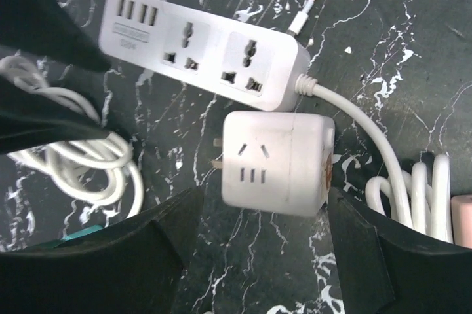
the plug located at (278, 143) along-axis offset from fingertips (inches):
1.0
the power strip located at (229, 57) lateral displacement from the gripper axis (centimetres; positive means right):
-2.2
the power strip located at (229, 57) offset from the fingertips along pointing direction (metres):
0.089
